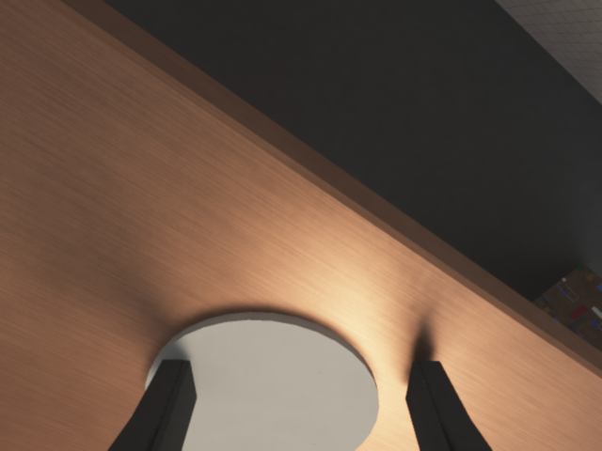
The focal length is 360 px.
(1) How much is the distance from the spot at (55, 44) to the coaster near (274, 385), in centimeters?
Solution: About 12.4cm
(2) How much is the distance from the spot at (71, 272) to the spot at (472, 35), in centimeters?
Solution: About 87.8cm
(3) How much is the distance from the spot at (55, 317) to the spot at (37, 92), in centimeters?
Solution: About 7.7cm
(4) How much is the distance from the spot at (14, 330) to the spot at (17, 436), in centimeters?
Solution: About 6.6cm
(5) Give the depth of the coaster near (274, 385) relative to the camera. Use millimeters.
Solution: About 136mm
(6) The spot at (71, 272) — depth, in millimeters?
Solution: About 119mm
